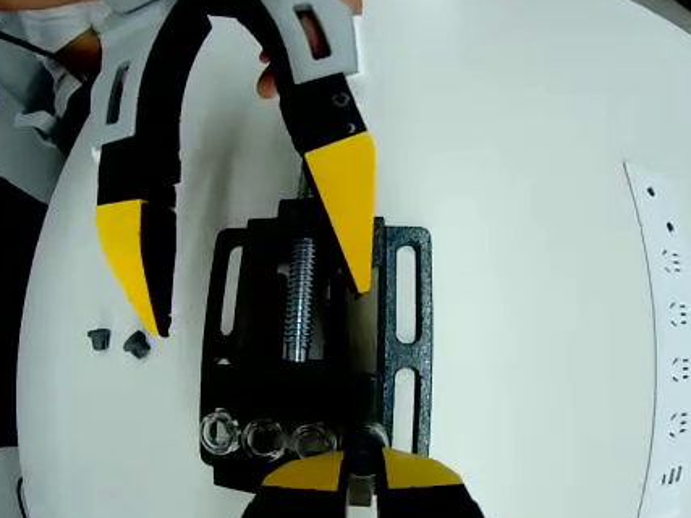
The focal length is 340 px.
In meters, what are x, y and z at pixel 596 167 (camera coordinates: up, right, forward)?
(0.078, 0.196, 0.211)

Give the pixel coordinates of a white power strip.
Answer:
(662, 360)

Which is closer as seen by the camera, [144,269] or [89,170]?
[144,269]

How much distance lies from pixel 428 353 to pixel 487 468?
0.080 meters

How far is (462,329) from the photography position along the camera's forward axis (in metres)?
0.187

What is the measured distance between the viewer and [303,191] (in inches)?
7.39

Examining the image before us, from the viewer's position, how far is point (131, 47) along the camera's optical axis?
9.2cm

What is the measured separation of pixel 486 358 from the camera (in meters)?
0.179

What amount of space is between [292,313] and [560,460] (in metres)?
0.184

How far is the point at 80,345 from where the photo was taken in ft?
0.703

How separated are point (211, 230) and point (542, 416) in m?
0.249

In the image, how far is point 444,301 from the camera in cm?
19.3

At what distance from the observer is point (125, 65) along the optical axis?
3.71 inches

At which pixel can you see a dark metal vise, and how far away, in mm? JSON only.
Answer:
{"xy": [406, 295], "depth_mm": 196}

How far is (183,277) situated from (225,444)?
0.126m

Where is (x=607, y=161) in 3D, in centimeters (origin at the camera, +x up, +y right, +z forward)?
(8.7, 21.2, 21.2)

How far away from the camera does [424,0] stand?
0.982 feet

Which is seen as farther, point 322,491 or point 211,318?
point 211,318

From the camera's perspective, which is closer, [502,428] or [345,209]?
[345,209]
